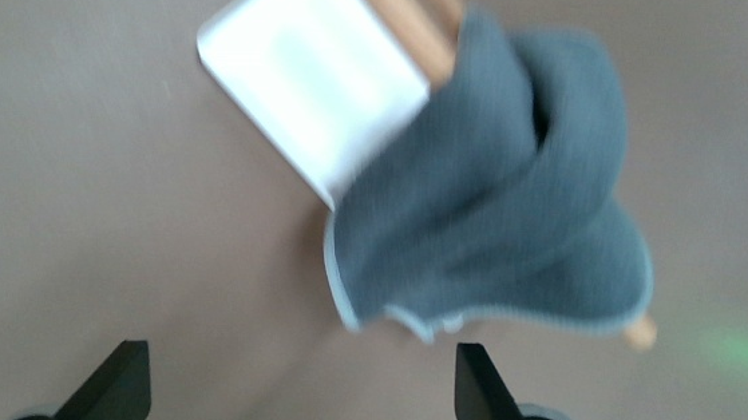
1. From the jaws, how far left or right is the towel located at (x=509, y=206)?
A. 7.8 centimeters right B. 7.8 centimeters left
A.
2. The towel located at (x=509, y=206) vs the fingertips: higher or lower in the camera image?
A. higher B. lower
A.
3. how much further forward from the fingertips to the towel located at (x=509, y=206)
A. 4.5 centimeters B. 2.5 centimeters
A.
